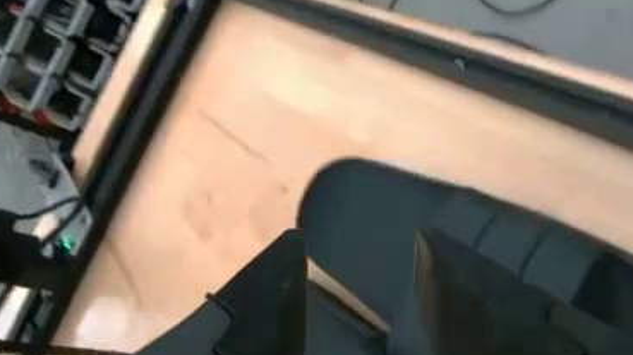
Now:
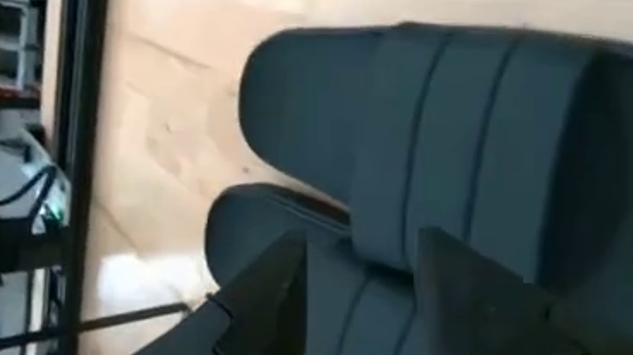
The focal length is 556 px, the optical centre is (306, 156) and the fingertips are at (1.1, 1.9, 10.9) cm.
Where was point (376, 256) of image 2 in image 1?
out of view
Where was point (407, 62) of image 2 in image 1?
[466, 220]
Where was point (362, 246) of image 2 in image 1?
[391, 351]
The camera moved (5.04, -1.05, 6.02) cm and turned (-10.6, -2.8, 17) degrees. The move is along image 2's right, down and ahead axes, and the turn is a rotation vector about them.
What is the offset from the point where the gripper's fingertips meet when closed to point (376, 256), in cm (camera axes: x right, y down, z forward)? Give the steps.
In image 1: out of view, so can't triangulate
Depth ≈ 20.3 cm
Right of the camera = (x - centre x) × depth / focal length = (376 - 306) × 20.3 / 556 = 2.6 cm
Down from the camera = (y - centre y) × depth / focal length = (256 - 156) × 20.3 / 556 = 3.7 cm
Offset = (right, down, depth) - fingertips = (2.6, 3.7, 20.3) - (1.1, 1.9, 10.9) = (1.5, 1.8, 9.4) cm
Would closing now pinch that exact spot? no
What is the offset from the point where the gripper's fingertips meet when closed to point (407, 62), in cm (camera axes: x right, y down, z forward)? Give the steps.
In image 1: (466, 220)
Lens distortion: small
Without the rotation = (466, 220) rotated by (10.6, 2.8, -17) degrees = (493, 64)
Parallax in x = 493 - 407 = 86 px
Pixels from centre = 493 - 306 = 187 px
Depth = (focal length × move right - pixels from centre × move ahead) / parallax = (556 × 5.04 - 187 × 6.02) / 86 = (2802.24 - 1125.74) / 86 = 1676.5 / 86 = 19.5 cm
Right of the camera = (x - centre x) × depth / focal length = (407 - 306) × 19.5 / 556 = 3.5 cm
Down from the camera = (y - centre y) × depth / focal length = (62 - 156) × 19.5 / 556 = -3.3 cm
Offset = (right, down, depth) - fingertips = (3.5, -3.3, 19.5) - (1.1, 1.9, 10.9) = (2.4, -5.2, 8.6) cm
Would closing now pinch that exact spot? no
